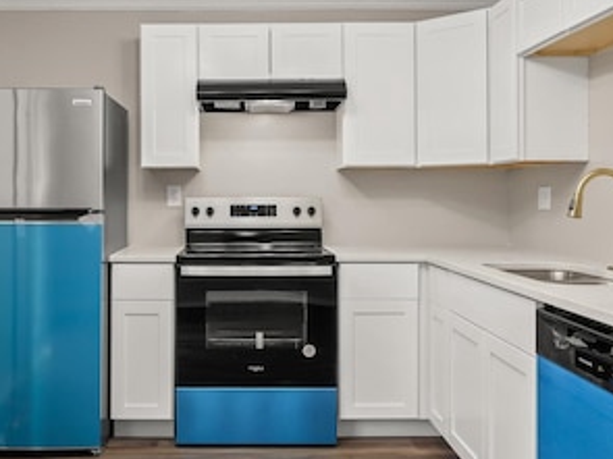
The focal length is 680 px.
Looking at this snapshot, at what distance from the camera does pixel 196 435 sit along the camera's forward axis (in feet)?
10.6

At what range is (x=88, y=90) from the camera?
2982 mm

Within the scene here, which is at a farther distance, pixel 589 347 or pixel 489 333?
pixel 489 333

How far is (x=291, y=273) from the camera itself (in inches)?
128

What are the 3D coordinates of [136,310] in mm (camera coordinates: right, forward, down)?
(-833, 3237, 390)

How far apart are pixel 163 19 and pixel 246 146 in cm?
89

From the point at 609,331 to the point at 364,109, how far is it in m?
2.09

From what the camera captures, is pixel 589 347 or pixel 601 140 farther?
pixel 601 140

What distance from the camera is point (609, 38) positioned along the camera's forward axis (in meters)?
2.90

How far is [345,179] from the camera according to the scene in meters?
4.02

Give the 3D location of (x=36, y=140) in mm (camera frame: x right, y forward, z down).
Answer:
(-1234, 2950, -408)

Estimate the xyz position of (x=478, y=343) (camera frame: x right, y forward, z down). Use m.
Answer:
(0.65, 2.75, 0.43)

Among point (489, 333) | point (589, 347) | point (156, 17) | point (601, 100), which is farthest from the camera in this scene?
point (156, 17)

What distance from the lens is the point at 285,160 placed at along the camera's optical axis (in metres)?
3.95

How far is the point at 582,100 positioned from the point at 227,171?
1853mm

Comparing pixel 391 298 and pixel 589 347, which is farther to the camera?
pixel 391 298

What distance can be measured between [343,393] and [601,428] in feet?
5.49

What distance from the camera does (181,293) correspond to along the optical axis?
3.21 m

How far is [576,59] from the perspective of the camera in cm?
323

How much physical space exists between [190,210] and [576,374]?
230cm

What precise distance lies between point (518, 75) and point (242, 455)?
216 cm

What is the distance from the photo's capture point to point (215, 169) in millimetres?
3904

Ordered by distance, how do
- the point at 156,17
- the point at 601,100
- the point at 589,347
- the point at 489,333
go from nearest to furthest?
the point at 589,347, the point at 489,333, the point at 601,100, the point at 156,17
